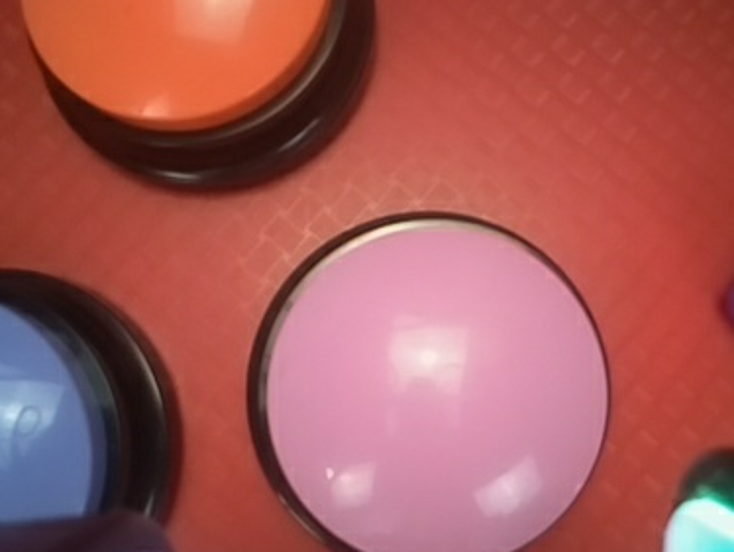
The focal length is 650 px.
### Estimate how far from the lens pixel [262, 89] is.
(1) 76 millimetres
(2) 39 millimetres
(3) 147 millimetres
(3)

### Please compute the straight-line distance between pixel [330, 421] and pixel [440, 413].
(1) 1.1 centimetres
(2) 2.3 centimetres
(2)

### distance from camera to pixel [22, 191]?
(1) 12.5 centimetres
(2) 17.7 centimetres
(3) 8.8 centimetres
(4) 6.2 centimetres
(2)

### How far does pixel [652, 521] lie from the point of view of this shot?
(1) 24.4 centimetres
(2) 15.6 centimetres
(2)

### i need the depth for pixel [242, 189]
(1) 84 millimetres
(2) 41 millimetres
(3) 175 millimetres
(3)

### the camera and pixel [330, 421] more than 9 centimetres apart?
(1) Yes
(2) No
(1)

